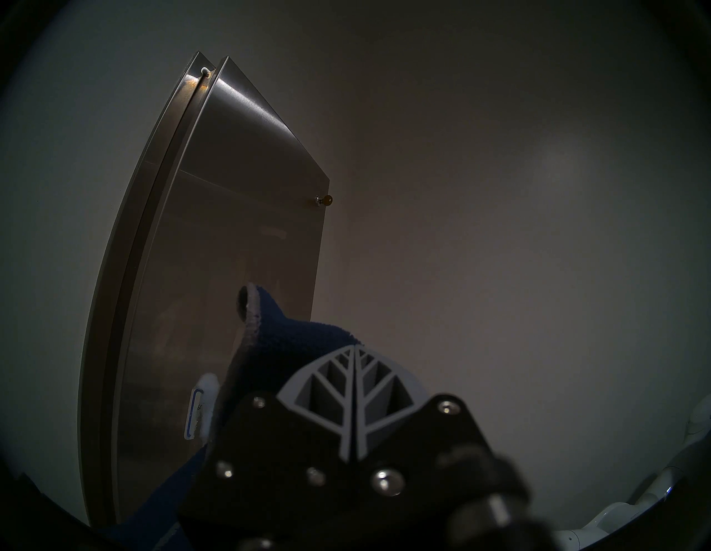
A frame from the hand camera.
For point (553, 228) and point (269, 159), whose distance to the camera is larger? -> Point (553, 228)
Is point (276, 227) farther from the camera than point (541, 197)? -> No
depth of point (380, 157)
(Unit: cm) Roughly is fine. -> Roughly 76 cm
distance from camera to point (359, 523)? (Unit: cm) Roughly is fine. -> Roughly 5 cm
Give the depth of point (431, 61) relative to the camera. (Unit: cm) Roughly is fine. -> Roughly 77 cm
